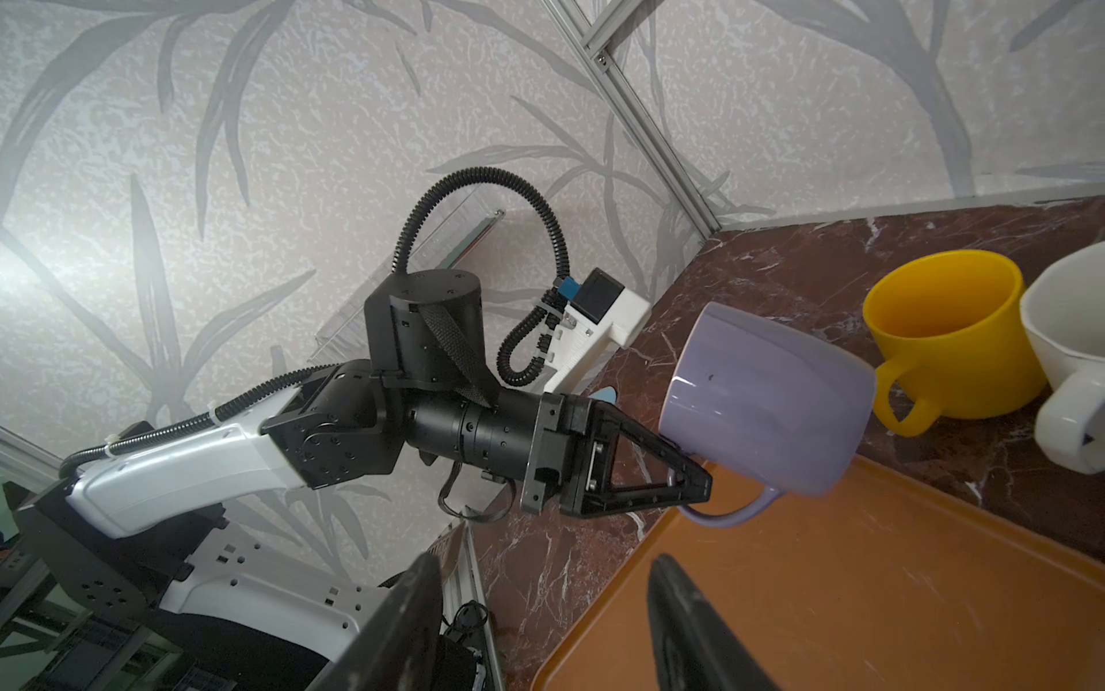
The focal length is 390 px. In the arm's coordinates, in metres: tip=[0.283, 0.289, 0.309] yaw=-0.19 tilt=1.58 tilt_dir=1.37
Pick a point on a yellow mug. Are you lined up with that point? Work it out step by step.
Yellow mug: at (941, 315)
Going straight down, the gripper lands: below the image
Gap right in the image ≈ 0.227 m
Gap up in the image ≈ 0.226 m
Image right, in the arm's axes = (cos(yaw), sin(yaw)) = (cos(-0.19), sin(-0.19)) = (0.982, -0.189)
Image up, in the arm's axes = (-sin(yaw), cos(yaw)) = (0.189, 0.982)
Move = gap right × image right + gap up × image up = 0.227 × (0.982, -0.189) + 0.226 × (0.189, 0.982) = (0.266, 0.179) m
Target = tip + move = (0.283, 0.289) + (0.266, 0.179) = (0.549, 0.468) m
Distance to move = √(0.266² + 0.179²) = 0.321 m
Lined up (within 0.02 m)? 0.321 ≥ 0.02, so no
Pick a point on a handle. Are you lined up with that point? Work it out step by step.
Handle: at (926, 411)
Going straight down, the gripper lands: below the image
Gap right in the image ≈ 0.169 m
Gap up in the image ≈ 0.181 m
Image right, in the arm's axes = (cos(yaw), sin(yaw)) = (cos(-0.19), sin(-0.19)) = (0.982, -0.189)
Image up, in the arm's axes = (-sin(yaw), cos(yaw)) = (0.189, 0.982)
Move = gap right × image right + gap up × image up = 0.169 × (0.982, -0.189) + 0.181 × (0.189, 0.982) = (0.200, 0.146) m
Target = tip + move = (0.283, 0.289) + (0.200, 0.146) = (0.483, 0.435) m
Distance to move = √(0.200² + 0.146²) = 0.248 m
Lined up (within 0.02 m)? 0.248 ≥ 0.02, so no
